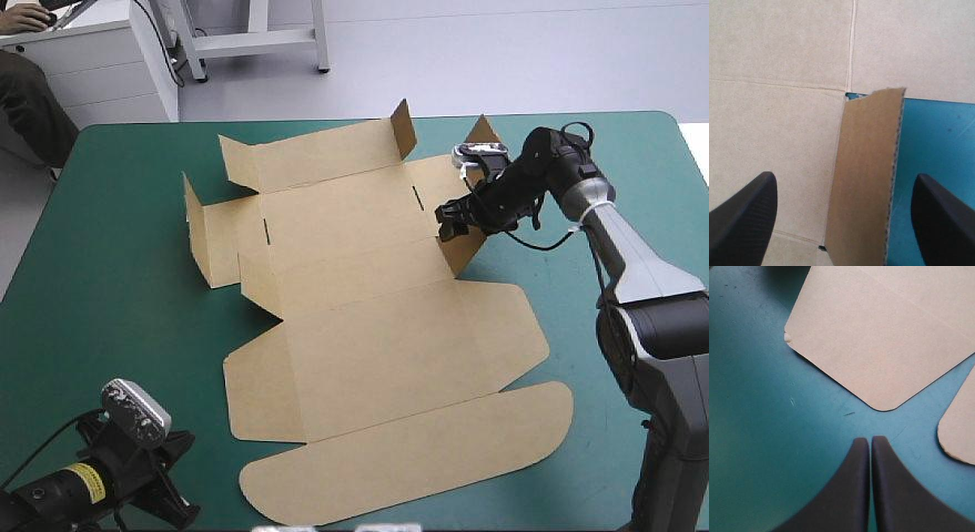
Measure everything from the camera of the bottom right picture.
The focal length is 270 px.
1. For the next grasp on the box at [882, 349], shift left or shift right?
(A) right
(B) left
A
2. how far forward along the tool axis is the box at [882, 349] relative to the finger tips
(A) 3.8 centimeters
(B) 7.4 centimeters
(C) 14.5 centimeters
C
